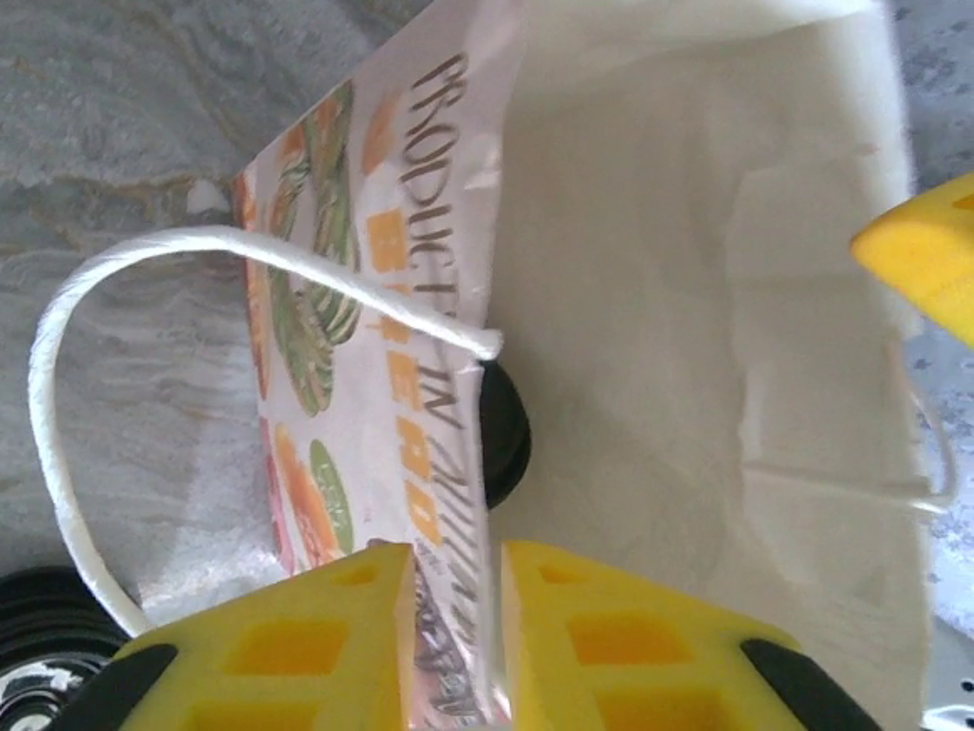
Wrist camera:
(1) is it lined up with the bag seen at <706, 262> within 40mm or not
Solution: no
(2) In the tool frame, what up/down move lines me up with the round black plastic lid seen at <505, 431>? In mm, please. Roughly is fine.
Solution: 90mm down
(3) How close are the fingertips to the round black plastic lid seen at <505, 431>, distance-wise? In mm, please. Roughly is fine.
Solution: ~193mm
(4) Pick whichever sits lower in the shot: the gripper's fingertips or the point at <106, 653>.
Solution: the point at <106, 653>
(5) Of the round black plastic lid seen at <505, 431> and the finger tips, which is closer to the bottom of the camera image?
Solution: the finger tips
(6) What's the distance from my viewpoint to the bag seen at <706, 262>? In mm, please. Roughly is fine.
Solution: ~217mm
